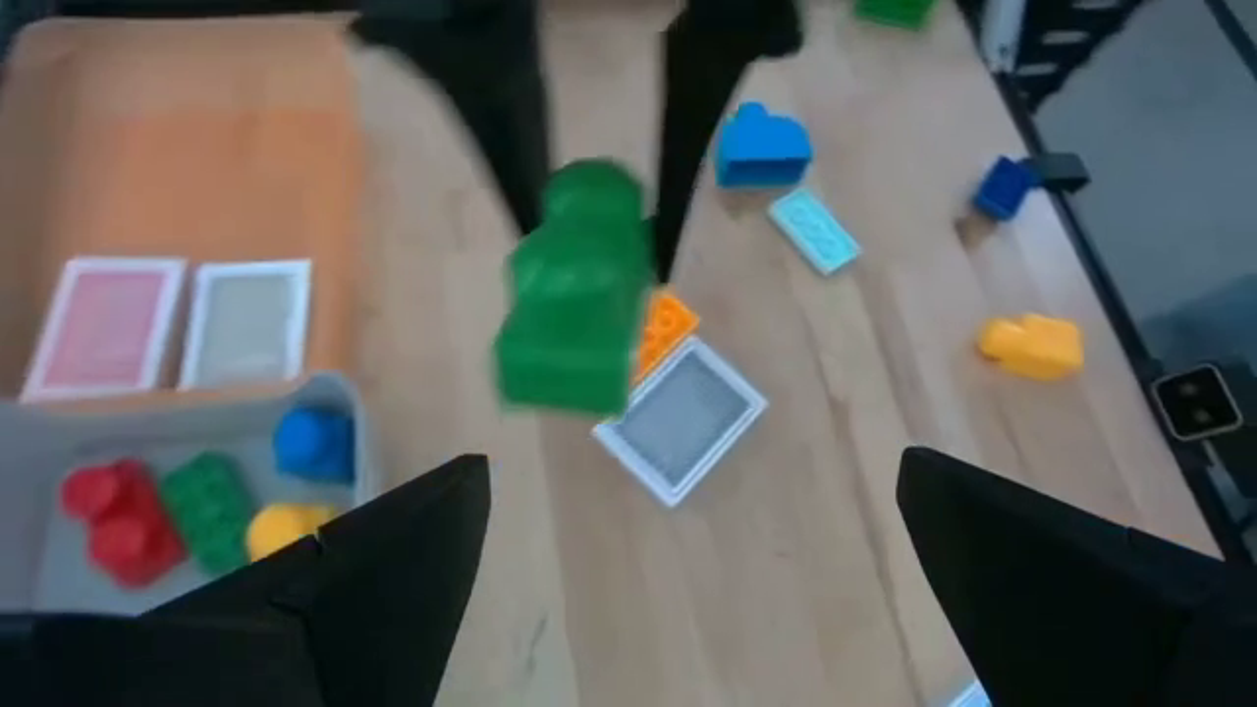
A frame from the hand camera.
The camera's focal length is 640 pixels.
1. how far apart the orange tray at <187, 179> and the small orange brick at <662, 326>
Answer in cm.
Approximately 33.7 centimetres.
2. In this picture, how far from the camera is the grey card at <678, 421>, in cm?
It's 38.7 centimetres away.
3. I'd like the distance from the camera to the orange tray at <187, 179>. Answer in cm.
About 42.6 centimetres from the camera.
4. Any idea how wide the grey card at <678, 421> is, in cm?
About 6.4 centimetres, judging by the image.
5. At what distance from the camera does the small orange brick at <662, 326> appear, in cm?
About 40.4 centimetres from the camera.
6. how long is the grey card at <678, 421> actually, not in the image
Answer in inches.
Best guess, 3.6 inches.
